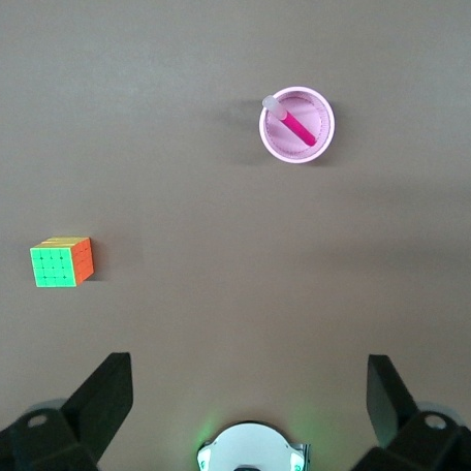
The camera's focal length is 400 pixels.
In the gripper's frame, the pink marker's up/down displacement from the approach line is 17.8 centimetres up.
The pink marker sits 46.1 centimetres from the camera.
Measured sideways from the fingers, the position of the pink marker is 0.5 centimetres to the right.
